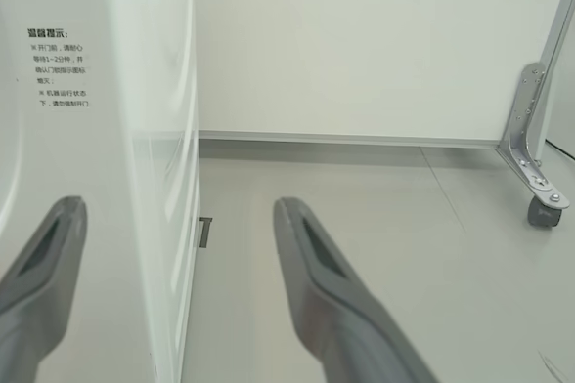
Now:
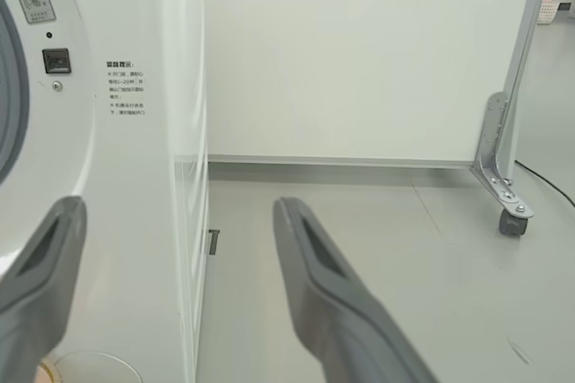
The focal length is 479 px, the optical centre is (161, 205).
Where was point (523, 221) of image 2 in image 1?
[557, 211]
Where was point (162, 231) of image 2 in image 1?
[123, 256]
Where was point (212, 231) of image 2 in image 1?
[204, 219]
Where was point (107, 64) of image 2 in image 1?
[29, 34]
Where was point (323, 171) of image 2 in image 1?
[328, 149]
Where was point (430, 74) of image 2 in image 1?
[457, 40]
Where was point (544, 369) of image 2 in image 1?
out of view
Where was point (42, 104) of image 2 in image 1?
out of view
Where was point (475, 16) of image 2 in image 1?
out of view
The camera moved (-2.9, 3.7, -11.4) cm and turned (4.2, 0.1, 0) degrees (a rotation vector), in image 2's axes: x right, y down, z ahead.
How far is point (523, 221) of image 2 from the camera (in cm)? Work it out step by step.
Match in image 1: (557, 211)
Lens distortion: too large to triangulate
Estimated depth ≈ 88.0 cm
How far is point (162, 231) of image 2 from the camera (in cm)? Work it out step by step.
Match in image 1: (123, 256)
Lens distortion: small
Corrected for the turn = (123, 256) rotated by (-4.2, -0.1, 0) degrees = (122, 292)
Parallax in y = 292 − 231 = 61 px
Pixels from centre = 292 − 205 = 87 px
Depth = (focal length × move down − pixels from centre × move ahead) / parallax = (479 × 3.7 − 87 × (-11.4)) / 61 = (1772.3 − (-991.8)) / 61 = 2764.1 / 61 = 45.3 cm
